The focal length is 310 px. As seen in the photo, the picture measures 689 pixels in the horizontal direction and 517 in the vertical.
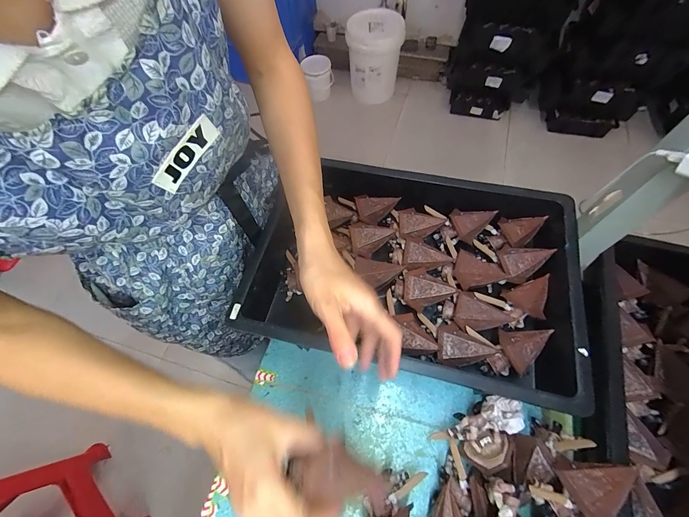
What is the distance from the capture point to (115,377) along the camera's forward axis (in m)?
0.27

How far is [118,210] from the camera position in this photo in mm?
258

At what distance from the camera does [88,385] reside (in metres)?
0.26

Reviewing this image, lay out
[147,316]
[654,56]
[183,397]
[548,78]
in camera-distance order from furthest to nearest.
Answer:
[548,78] → [654,56] → [147,316] → [183,397]

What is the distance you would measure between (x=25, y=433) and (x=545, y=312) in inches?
67.41

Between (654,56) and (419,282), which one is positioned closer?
(419,282)

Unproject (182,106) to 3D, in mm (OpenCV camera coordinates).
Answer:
(-112, -105, 214)

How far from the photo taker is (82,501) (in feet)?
2.73

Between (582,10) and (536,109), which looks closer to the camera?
(582,10)

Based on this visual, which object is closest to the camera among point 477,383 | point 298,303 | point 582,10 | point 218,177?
point 218,177

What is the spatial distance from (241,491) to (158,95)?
28.5cm

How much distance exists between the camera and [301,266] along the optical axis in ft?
0.97

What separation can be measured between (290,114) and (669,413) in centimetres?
59.7

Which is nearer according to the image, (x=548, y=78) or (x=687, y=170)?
(x=687, y=170)

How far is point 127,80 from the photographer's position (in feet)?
0.57

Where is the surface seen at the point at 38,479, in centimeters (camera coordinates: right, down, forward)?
(-79.6, 57.5, 80.5)

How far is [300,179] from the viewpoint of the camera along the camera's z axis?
0.32 meters

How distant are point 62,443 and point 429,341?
1485 millimetres

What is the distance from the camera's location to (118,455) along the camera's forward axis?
1029 mm

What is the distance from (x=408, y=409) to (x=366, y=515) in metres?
0.13

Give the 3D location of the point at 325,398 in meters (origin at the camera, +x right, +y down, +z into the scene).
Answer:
(-0.027, 0.204, 0.450)

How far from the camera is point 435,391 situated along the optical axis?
1.457 feet

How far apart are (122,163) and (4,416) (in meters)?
1.62
